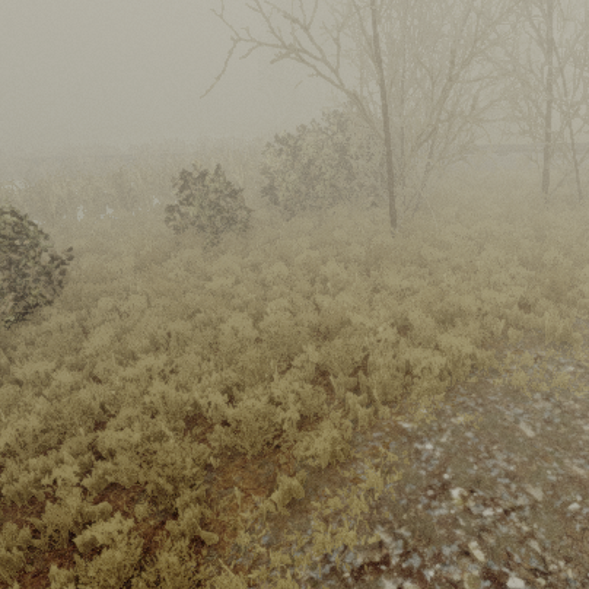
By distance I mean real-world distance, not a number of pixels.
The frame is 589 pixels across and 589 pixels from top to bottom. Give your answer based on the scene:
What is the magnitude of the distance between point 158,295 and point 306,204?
7450 millimetres

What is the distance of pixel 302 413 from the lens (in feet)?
21.0

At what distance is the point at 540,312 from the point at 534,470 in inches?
147

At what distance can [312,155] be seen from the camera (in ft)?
48.6

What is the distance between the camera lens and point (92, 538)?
5.04 m

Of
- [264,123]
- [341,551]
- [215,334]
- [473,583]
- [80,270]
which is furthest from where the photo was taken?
[264,123]

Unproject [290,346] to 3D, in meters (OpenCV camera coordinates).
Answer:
(-0.03, 0.86, 7.90)

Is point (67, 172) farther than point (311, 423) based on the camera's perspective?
Yes

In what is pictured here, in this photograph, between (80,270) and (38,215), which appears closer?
(80,270)

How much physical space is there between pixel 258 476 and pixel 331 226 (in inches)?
354

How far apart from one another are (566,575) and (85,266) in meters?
12.1

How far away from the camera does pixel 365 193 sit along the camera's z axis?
16553mm

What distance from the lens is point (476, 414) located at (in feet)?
19.6

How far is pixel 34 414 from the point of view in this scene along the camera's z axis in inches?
255

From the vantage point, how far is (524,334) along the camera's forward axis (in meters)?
7.61

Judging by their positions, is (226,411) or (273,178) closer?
(226,411)

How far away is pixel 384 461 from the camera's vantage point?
5508 mm

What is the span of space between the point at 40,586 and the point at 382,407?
4.08 meters

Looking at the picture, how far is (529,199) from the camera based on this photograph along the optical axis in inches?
550

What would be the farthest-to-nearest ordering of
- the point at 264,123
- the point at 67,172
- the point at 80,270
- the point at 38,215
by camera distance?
the point at 264,123
the point at 67,172
the point at 38,215
the point at 80,270

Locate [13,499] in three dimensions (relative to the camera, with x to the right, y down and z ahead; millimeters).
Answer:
(-3166, 2335, 5733)

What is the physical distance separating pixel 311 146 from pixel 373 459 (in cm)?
1154
